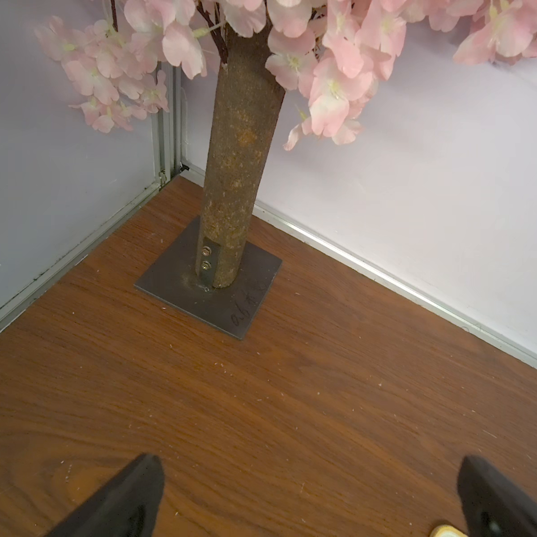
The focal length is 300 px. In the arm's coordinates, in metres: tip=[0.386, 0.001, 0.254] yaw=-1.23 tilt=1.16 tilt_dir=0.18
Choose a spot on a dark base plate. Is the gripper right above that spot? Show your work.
Dark base plate: pixel (214, 293)
Going straight down, the gripper lands at: (223, 511)
Offset right in the picture ≈ -0.048 m
Offset up in the picture ≈ 0.217 m
Picture right, in the arm's axes = (cos(yaw), sin(yaw)) = (cos(-1.23), sin(-1.23)) = (0.334, -0.942)
Picture up, in the arm's axes = (-sin(yaw), cos(yaw)) = (0.942, 0.334)
Move = offset right × picture right + offset up × picture up = -0.048 × (0.334, -0.942) + 0.217 × (0.942, 0.334) = (0.188, 0.118) m
New position = tip + move = (0.386, 0.001) + (0.188, 0.118) = (0.574, 0.119) m
Distance to move = √(0.188² + 0.118²) = 0.222 m
Lined up (within 0.02 m)? 0.222 ≥ 0.02, so no
